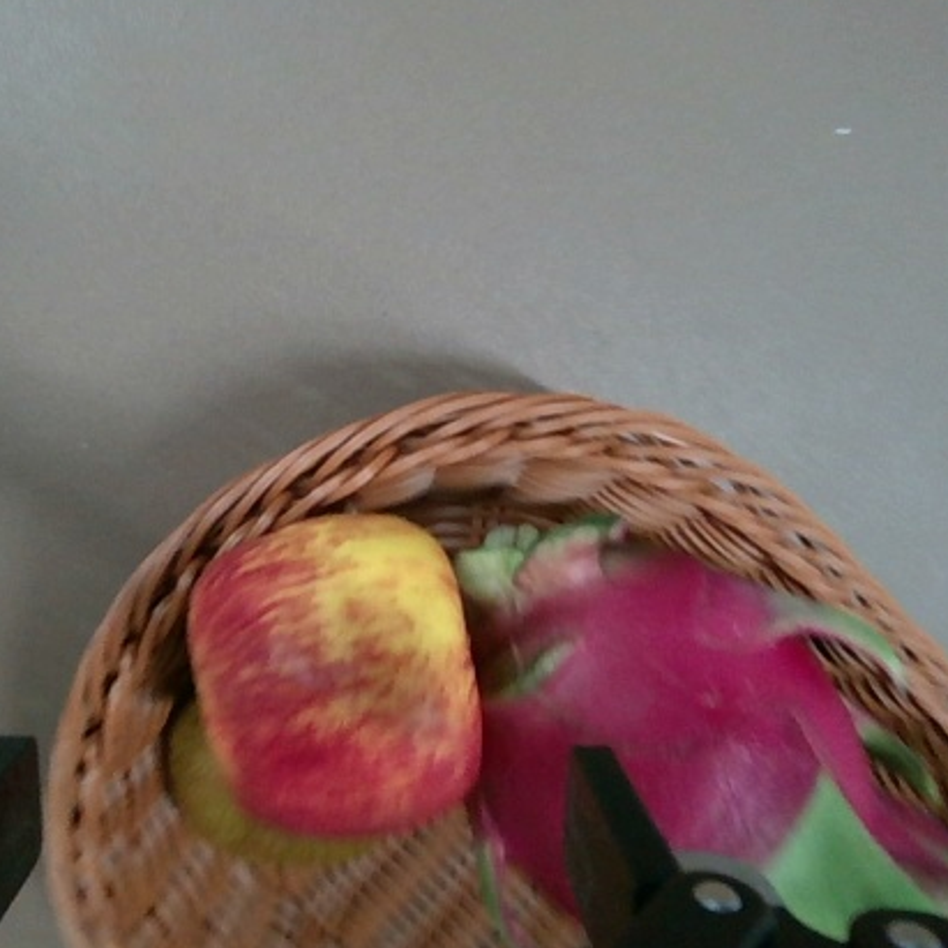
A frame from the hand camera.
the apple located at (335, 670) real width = 2.2 inches
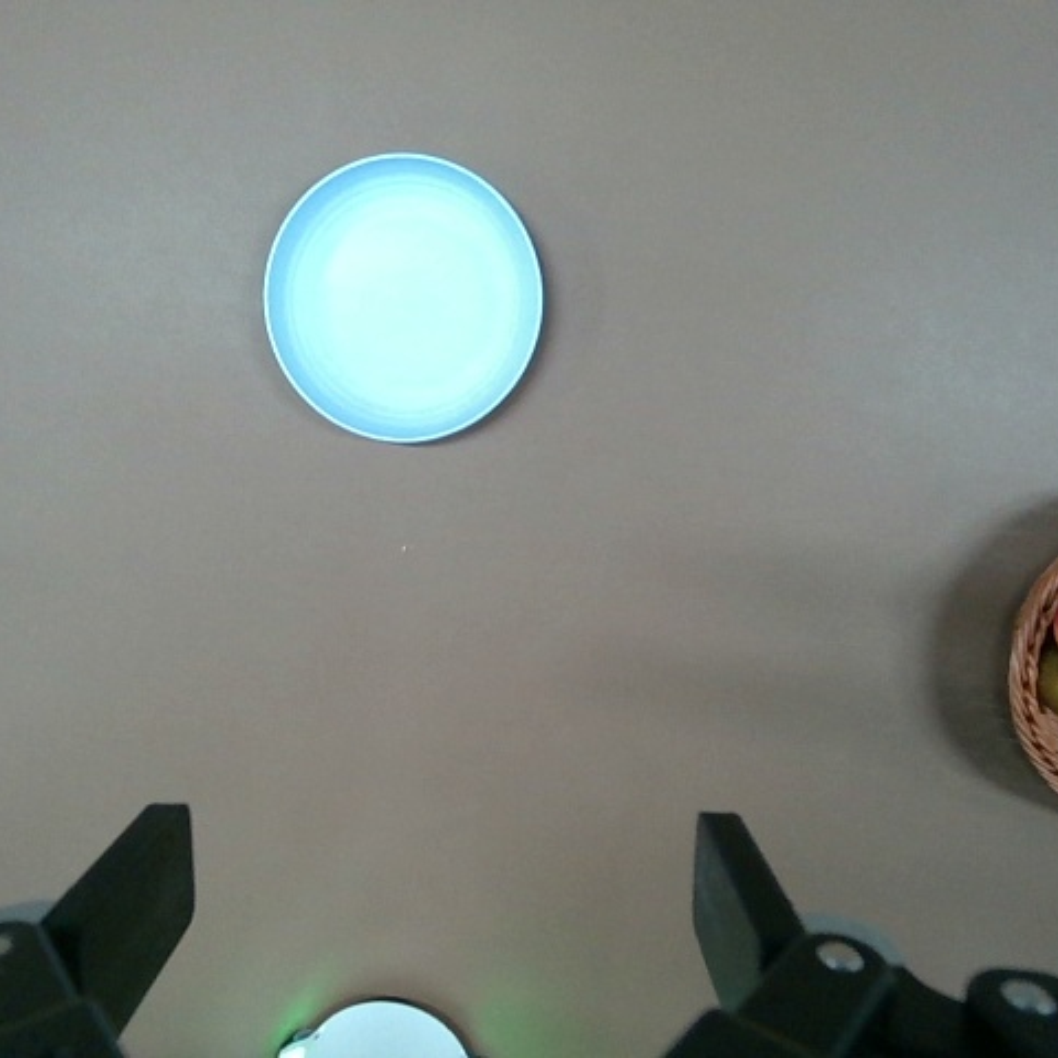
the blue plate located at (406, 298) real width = 7.9 inches
